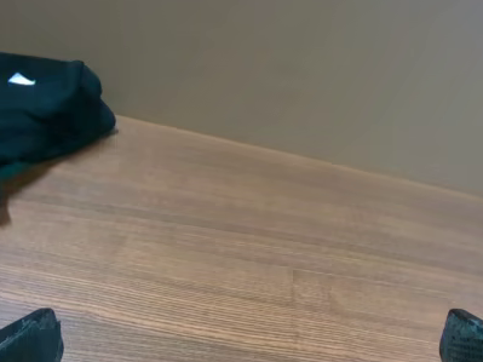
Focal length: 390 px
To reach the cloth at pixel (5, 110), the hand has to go left.
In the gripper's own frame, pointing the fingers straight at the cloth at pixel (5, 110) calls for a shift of 10.7 in to the left and 1.4 in down.
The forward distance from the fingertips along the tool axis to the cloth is 13.6 in.
